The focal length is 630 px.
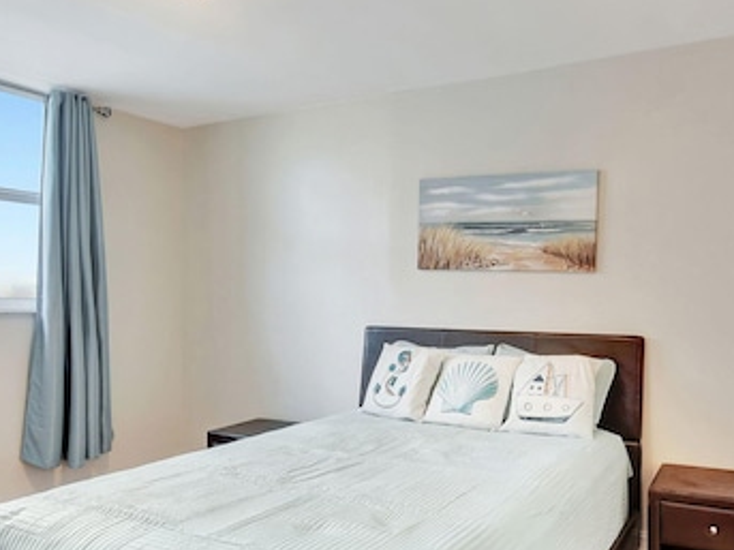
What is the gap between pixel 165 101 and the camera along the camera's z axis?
414 centimetres

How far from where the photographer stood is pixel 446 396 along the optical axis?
3.06 metres

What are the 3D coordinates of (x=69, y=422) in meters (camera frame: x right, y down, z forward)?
(-1.68, 0.85, 3.93)

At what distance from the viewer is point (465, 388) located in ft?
9.93

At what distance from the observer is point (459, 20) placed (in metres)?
2.71

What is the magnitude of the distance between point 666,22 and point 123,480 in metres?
2.74

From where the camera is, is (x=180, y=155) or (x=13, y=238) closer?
(x=13, y=238)

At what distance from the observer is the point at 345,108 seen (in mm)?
3977

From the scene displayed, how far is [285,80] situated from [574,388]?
7.48ft

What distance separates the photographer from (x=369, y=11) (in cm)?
268

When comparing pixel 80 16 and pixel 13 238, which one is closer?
pixel 80 16

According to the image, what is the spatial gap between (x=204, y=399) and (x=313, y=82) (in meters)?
2.32

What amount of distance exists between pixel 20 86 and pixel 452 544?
3644 mm

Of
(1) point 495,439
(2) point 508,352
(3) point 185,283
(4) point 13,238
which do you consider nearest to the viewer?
(1) point 495,439

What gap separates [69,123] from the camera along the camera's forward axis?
393 centimetres

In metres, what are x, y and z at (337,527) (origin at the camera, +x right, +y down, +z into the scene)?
(-0.07, 0.65, 1.66)

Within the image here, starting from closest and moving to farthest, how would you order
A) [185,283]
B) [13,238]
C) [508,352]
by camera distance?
[508,352], [13,238], [185,283]

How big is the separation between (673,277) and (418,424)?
55.2 inches

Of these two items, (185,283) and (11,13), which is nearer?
(11,13)

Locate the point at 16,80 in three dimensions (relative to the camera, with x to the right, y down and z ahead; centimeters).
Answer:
(-192, -108, 384)

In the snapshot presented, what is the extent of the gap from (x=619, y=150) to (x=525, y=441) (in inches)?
58.9

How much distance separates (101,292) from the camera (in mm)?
4093

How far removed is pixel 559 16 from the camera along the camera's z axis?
260 cm
